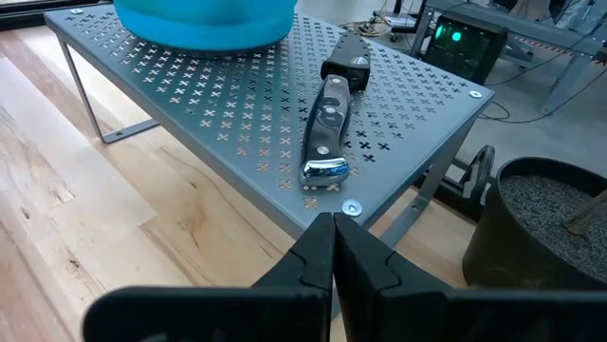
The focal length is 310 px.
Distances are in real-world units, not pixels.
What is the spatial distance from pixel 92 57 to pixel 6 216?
0.169m

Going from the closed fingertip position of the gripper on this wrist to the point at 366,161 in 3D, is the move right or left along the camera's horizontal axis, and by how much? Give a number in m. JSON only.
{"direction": "right", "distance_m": 0.024}

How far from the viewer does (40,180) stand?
302mm

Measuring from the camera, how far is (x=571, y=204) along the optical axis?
237mm

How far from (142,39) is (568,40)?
2795 millimetres

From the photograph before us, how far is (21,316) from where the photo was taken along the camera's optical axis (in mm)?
213

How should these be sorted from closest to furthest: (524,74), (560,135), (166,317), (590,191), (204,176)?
(166,317)
(590,191)
(204,176)
(560,135)
(524,74)

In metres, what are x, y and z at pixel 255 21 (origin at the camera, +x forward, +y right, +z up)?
(0.217, -0.035, 0.108)

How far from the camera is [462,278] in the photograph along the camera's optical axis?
10.93 inches

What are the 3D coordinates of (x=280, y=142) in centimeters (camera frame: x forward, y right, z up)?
(16.9, -1.3, 1.6)

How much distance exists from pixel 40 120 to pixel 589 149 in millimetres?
2823

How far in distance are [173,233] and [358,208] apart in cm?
20.2

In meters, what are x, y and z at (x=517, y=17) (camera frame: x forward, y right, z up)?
(2.244, 1.581, 1.146)

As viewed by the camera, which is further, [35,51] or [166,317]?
[35,51]

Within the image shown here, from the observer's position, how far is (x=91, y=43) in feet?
0.759

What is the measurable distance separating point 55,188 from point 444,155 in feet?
1.250

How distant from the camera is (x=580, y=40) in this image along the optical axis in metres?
2.088

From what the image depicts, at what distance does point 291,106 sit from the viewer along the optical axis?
0.198 m

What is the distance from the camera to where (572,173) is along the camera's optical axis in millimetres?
251

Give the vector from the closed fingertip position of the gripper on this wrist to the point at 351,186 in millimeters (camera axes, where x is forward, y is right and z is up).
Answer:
(41, 13, 12)

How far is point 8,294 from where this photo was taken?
222mm

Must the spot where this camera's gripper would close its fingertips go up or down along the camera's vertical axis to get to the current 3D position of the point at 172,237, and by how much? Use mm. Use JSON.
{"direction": "down", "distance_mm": 39}

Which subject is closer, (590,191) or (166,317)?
(166,317)

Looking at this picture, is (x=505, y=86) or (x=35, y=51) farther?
(x=505, y=86)

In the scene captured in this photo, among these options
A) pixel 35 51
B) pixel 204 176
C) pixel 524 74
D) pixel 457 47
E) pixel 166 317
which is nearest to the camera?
pixel 166 317

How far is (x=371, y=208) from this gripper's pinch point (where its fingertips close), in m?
0.038

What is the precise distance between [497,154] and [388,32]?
2128 mm
